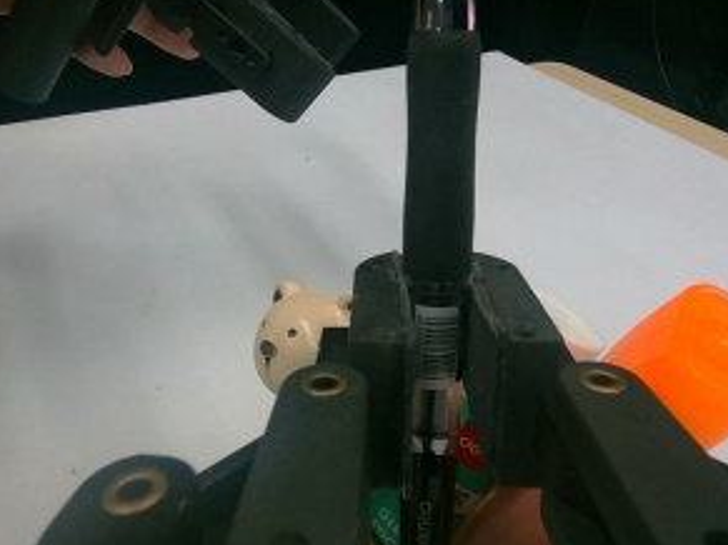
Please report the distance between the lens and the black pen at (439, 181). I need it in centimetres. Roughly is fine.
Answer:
9 centimetres
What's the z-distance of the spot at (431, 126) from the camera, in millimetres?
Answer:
87 millimetres
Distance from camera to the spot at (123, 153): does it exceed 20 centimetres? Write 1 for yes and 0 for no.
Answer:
1
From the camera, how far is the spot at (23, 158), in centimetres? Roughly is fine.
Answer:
37 centimetres
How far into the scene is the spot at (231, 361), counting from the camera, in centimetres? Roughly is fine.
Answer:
24 centimetres
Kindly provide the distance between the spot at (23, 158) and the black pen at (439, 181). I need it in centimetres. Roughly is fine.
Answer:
38 centimetres
